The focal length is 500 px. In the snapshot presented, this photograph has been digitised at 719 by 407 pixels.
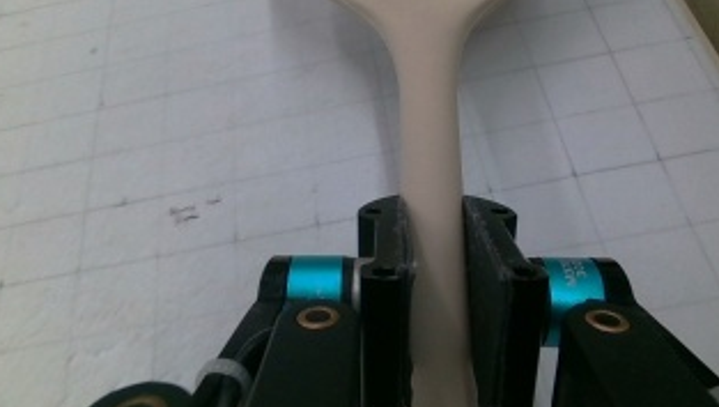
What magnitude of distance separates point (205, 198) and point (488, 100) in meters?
0.090

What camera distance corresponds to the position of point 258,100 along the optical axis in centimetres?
16.4

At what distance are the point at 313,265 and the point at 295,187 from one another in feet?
0.221

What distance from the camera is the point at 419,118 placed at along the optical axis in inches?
4.38

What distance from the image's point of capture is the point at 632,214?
0.127 metres

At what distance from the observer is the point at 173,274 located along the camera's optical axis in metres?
0.142

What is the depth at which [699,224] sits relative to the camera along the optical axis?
12.3 centimetres

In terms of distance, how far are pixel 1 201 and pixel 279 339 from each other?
14.4cm

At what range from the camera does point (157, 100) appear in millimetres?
171

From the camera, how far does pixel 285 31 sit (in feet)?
0.579

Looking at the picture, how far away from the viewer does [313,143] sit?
0.153m

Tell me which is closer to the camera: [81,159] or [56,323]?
[56,323]

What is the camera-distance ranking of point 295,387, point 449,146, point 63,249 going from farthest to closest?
point 63,249 → point 449,146 → point 295,387

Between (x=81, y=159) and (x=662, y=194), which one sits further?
(x=81, y=159)

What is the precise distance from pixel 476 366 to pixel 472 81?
0.096m

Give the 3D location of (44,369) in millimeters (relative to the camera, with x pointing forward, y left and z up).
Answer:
(135, 84, -44)

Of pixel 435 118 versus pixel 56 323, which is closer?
pixel 435 118

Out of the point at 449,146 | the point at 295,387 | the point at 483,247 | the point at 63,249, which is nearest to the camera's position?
the point at 295,387

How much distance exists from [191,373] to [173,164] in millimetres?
65

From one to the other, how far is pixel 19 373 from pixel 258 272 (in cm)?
6.9

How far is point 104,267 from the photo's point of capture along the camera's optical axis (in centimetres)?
14.6

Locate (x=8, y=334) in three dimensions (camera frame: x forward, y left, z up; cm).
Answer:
(14.2, 9.8, -3.6)

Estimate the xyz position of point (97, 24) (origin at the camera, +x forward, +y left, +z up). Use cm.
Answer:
(19.3, 9.8, 6.7)
